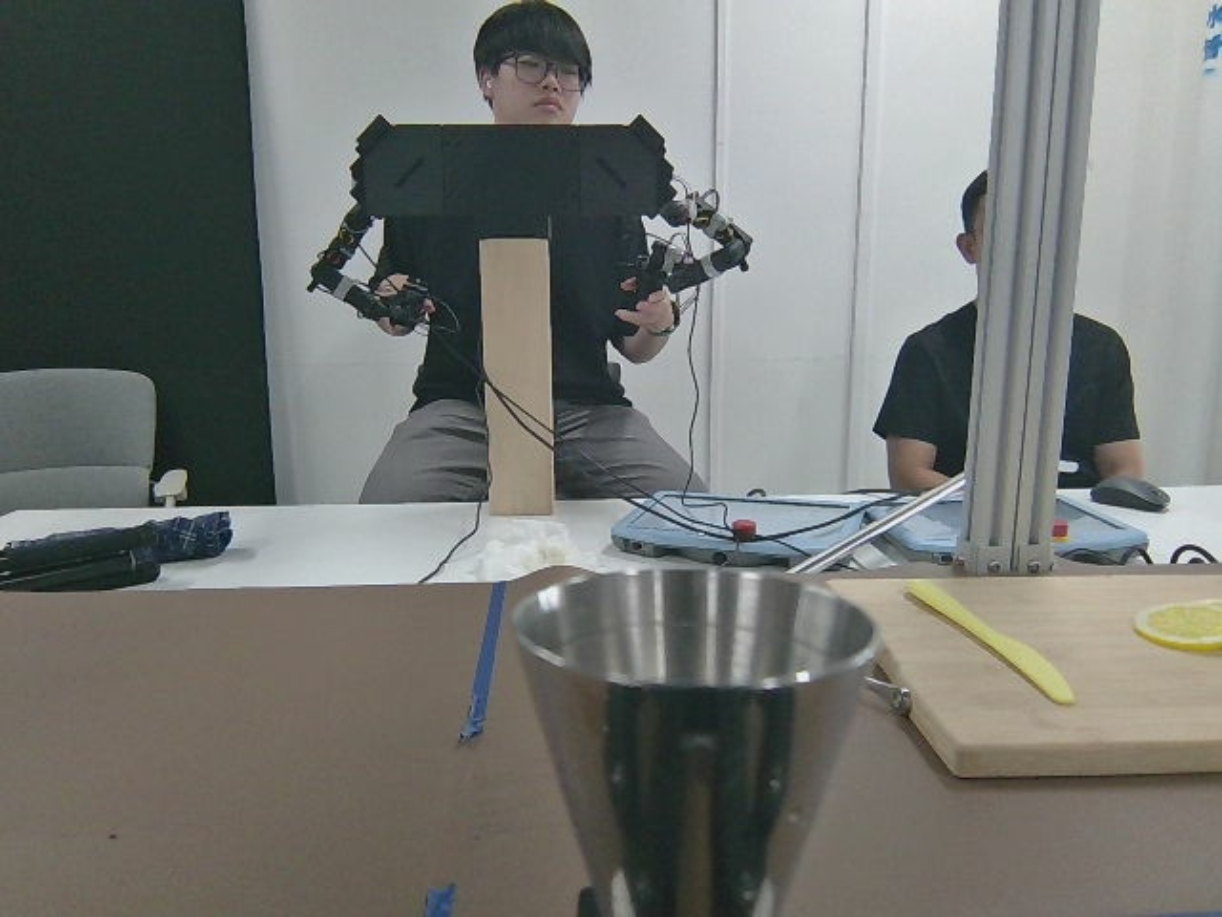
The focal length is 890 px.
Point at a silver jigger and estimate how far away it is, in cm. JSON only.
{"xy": [694, 692], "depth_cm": 13.0}
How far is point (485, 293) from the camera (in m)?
1.245
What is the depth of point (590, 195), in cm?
122.4
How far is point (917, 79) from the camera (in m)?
2.490
